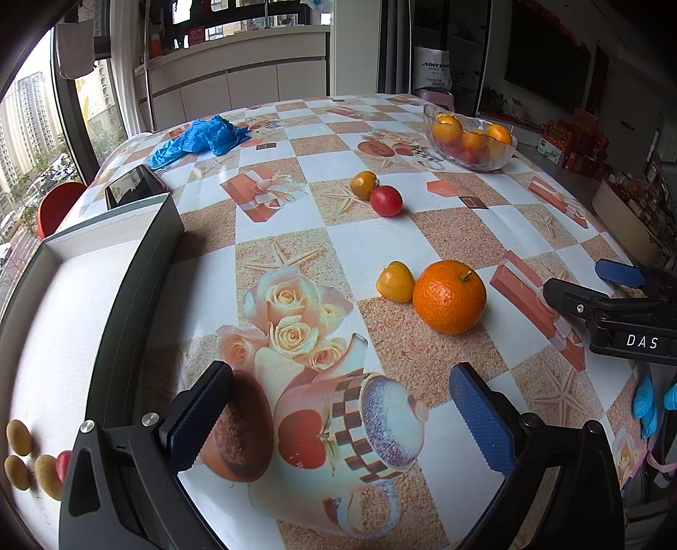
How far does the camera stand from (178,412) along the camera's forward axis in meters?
0.07

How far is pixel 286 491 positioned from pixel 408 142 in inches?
14.44

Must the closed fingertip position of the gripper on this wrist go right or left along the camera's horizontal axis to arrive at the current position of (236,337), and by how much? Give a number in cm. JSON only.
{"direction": "left", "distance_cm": 5.3}

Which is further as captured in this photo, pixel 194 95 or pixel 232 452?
pixel 194 95

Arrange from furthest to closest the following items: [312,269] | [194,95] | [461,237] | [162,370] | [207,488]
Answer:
1. [194,95]
2. [461,237]
3. [312,269]
4. [162,370]
5. [207,488]

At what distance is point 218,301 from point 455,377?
0.13 meters

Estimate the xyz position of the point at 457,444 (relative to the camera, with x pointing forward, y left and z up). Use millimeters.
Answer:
(92, -51, -68)

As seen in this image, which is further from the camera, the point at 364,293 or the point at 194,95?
the point at 194,95

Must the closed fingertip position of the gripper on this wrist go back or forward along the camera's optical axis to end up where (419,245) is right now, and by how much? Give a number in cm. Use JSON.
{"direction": "forward", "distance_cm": 3.8}

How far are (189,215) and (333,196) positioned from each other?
12.7 cm

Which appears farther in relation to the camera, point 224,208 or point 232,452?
point 224,208

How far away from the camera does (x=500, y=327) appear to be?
0.13 metres

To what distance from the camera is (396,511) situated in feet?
0.25

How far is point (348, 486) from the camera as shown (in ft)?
0.27

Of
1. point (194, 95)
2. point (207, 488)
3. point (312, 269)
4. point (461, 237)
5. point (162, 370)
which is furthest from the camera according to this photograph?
point (194, 95)

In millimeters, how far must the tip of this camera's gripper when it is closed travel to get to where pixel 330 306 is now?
27

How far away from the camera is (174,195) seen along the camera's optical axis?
0.22m

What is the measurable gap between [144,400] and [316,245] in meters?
0.14

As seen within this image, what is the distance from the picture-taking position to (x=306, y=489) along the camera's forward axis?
82mm

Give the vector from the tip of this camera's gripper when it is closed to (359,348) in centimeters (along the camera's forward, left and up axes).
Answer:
(-0.7, -0.9, 0.6)

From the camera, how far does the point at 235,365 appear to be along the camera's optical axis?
0.12 metres

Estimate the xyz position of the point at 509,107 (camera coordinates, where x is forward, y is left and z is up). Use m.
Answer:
(1.794, -1.751, 1.894)

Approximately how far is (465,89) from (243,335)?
2471 millimetres

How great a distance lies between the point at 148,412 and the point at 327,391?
3.72 inches

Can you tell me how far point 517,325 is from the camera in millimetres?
129

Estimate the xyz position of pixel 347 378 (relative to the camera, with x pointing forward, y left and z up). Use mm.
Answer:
(114, -3, -40)

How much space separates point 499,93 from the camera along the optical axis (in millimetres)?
1662
